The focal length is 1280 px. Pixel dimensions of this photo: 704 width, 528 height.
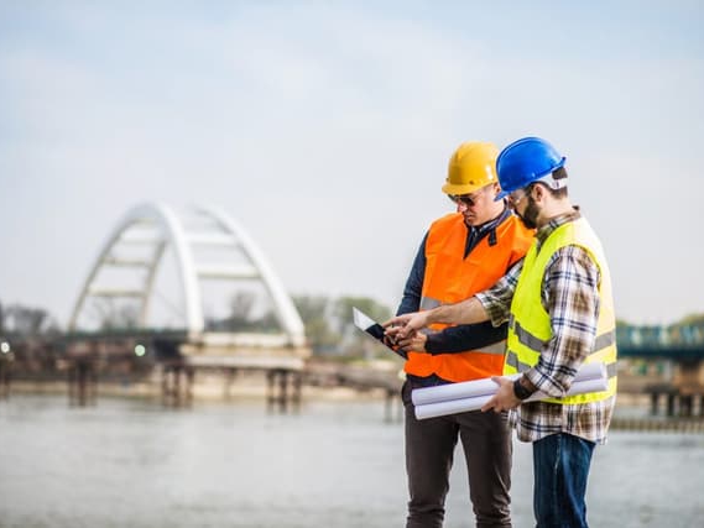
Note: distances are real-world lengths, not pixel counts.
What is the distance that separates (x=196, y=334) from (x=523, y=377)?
7557cm

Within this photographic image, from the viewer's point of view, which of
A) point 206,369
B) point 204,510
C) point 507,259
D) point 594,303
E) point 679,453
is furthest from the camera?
point 206,369

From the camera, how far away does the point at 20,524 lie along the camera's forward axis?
39.6ft

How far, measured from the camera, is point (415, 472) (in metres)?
4.99

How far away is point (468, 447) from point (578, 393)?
39.7 inches

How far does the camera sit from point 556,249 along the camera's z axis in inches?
158

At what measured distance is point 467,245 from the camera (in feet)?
16.0

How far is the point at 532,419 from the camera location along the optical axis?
409 centimetres

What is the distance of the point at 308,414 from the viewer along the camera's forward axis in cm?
6364

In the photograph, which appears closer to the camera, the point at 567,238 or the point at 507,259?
the point at 567,238

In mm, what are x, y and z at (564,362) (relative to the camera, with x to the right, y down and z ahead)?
(649, 302, 3895)

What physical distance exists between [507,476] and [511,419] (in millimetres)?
749

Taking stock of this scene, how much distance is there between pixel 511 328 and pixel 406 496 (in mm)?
14142

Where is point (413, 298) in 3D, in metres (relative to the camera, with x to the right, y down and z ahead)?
(0.25, 0.14, 5.15)

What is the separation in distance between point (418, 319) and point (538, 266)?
72cm

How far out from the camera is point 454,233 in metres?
4.96

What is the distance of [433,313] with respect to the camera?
4721mm

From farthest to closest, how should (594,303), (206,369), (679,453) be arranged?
1. (206,369)
2. (679,453)
3. (594,303)

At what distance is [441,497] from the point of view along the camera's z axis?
499cm

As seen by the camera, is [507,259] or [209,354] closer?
[507,259]

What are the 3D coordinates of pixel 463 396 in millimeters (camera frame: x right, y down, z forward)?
(375, 446, 4300)

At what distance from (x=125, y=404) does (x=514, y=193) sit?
2706 inches

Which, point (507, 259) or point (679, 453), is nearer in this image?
point (507, 259)
